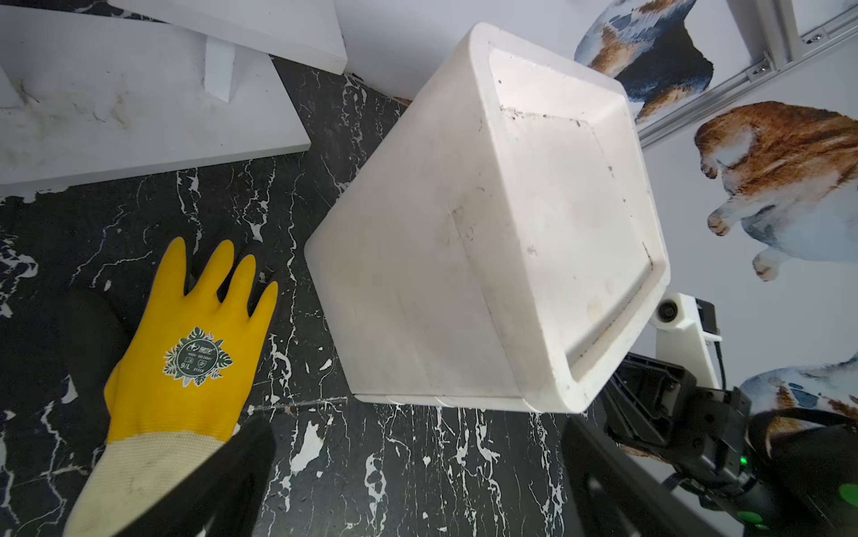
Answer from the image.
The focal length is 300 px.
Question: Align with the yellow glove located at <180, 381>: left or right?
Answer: left

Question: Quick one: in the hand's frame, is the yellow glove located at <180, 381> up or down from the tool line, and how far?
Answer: down: 9.6 cm

